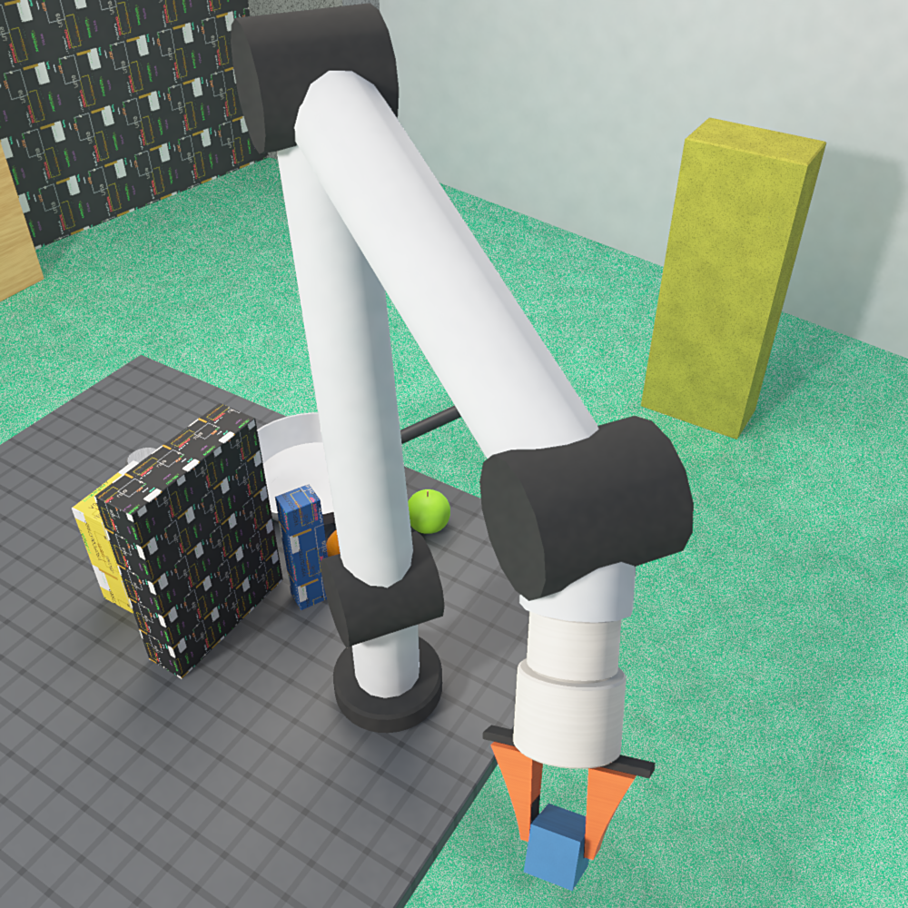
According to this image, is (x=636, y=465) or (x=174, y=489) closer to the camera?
(x=636, y=465)

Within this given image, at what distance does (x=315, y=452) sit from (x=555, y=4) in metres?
2.35

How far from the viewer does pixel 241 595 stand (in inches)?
47.71

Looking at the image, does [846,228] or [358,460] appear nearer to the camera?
[358,460]

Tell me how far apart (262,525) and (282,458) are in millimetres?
296

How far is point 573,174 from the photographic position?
11.429ft

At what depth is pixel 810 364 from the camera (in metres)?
2.94

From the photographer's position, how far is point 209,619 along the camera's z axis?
1169 millimetres

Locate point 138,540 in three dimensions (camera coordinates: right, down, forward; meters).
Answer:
(-0.340, 0.094, 1.005)

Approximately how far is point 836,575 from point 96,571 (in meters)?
1.75

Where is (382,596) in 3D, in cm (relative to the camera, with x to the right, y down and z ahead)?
(-7.5, 15.0, 98.5)

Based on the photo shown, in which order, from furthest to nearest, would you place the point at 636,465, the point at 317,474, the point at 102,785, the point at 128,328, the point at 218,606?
the point at 128,328 → the point at 317,474 → the point at 218,606 → the point at 102,785 → the point at 636,465

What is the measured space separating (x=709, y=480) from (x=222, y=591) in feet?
5.49

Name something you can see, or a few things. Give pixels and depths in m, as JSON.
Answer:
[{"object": "block", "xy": [557, 847], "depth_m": 0.644}]

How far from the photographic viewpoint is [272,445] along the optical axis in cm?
148.5

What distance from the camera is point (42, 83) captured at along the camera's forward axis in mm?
3262

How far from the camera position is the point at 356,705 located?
3.587 feet

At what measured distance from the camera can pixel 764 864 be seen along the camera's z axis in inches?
67.59
